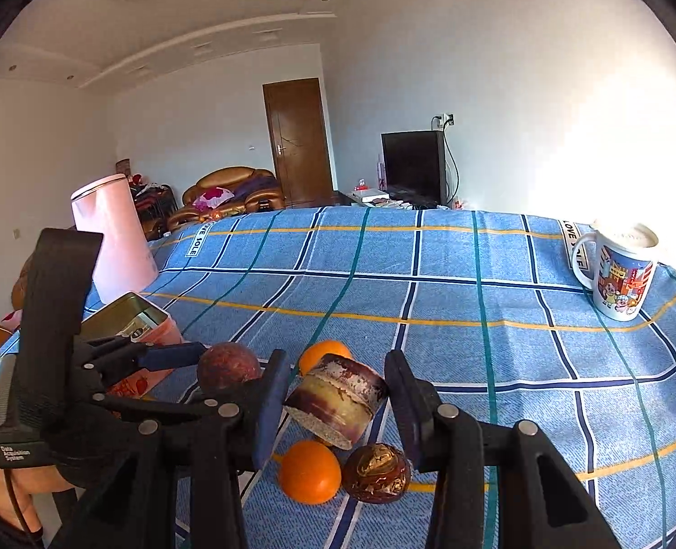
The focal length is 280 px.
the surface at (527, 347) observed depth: 0.195 m.
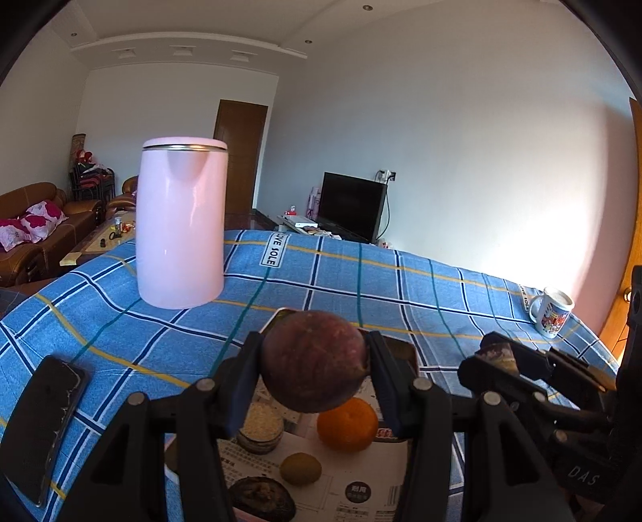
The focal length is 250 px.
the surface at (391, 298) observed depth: 0.406 m.
